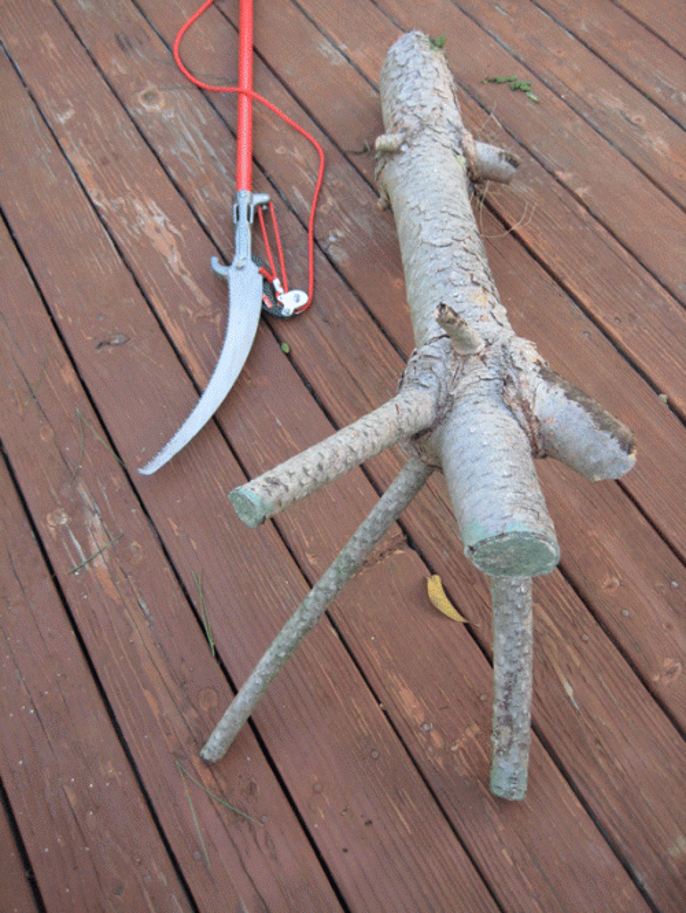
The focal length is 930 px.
What's the camera's distance to the branch protruding from log seen at [318, 602]? I need it in centimeters.
Answer: ~100.6 cm
Estimate the distance from the camera to the pruner blade seen at [229, 350]. I need it in centimeters.
Answer: ~126.2 cm
If I'm looking through this camera, how far away is the pine needle seen at [194, 814]? I need it in centimeters.
Answer: ~103.9 cm
